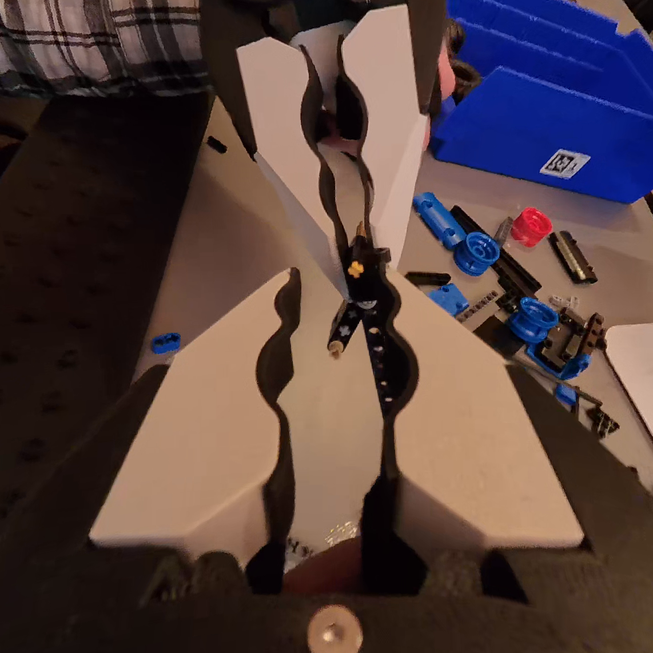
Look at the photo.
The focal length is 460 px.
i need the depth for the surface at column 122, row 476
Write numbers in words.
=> Seven centimetres
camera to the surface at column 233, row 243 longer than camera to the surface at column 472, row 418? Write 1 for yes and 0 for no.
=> 1
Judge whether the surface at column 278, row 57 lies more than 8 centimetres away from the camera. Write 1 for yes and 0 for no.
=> 1
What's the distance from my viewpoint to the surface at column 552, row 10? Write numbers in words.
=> Fifty-one centimetres
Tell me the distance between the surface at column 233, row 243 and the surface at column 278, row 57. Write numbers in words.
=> Sixteen centimetres
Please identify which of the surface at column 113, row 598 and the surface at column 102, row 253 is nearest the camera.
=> The surface at column 113, row 598
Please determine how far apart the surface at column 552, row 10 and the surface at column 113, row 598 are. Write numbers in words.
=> Sixty-seven centimetres
